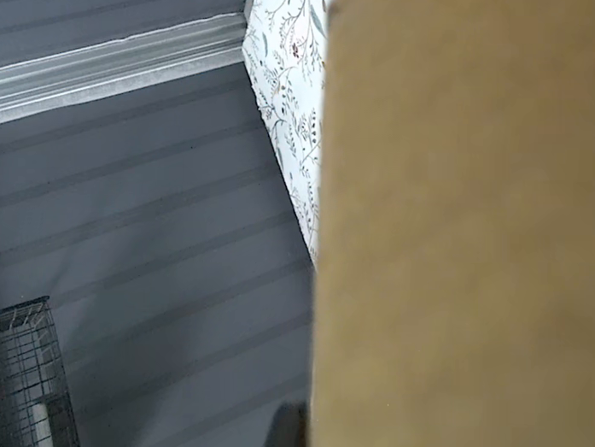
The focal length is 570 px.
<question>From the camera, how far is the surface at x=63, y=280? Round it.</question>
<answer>The camera is 66 centimeters from the surface at x=63, y=280.</answer>
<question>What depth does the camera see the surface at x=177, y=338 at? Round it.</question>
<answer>That's 68 centimeters.</answer>
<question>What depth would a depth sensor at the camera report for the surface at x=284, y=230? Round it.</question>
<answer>About 72 centimeters.</answer>
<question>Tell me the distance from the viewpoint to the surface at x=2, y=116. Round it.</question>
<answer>I'd estimate 66 centimeters.</answer>
